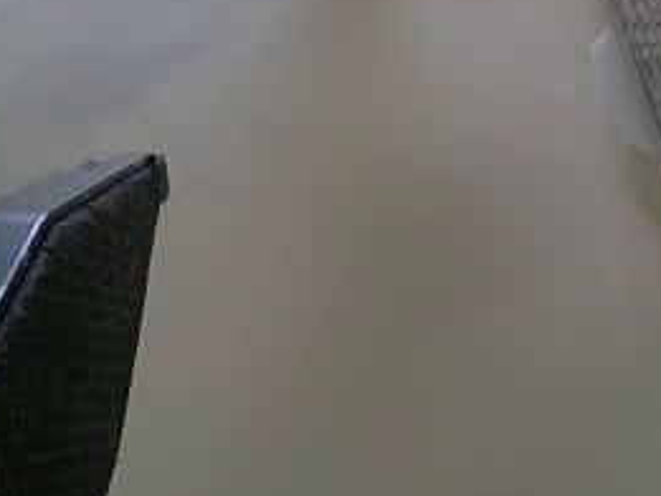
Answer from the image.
Which is farther away in this picture, the point at (249,112) or the point at (649,223)? point at (249,112)
Checking: how far is the point at (593,16) from my camera right now? I need it in millimeters. No need to be exact. 361
What's the depth of the point at (340,54) in this frame? I need it in millimeters. No need to be exact. 365
